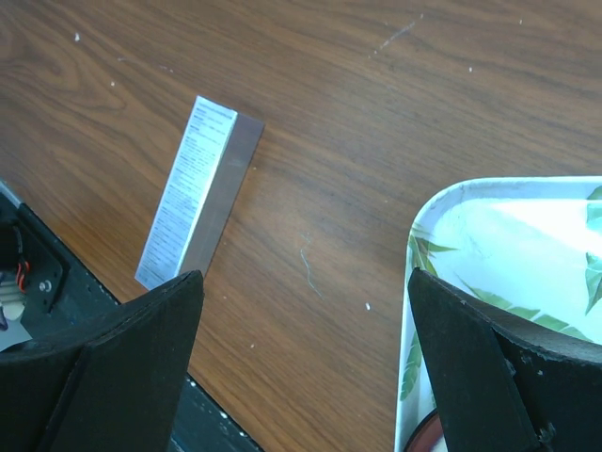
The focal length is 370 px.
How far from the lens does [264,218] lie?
12.18 inches

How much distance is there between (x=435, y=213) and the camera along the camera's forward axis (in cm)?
23.8

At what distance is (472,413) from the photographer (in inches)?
3.58

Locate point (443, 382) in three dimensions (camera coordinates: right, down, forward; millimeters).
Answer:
(40, 45, 110)

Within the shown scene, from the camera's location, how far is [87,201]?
1.356ft

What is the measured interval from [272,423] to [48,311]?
12.35 inches

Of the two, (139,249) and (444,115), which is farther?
(139,249)

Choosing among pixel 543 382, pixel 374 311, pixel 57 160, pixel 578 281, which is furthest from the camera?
pixel 57 160

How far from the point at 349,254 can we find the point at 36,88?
0.46 meters

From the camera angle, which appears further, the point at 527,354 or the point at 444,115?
the point at 444,115

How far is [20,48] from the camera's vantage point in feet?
1.54

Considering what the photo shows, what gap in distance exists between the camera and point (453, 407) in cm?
10.3

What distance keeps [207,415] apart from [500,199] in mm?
304

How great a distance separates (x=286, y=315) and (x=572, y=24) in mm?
270

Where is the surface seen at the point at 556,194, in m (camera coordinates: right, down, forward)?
(0.144, -0.022, 0.212)

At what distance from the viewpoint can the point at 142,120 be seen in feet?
1.22

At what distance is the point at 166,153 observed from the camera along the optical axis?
1.176ft

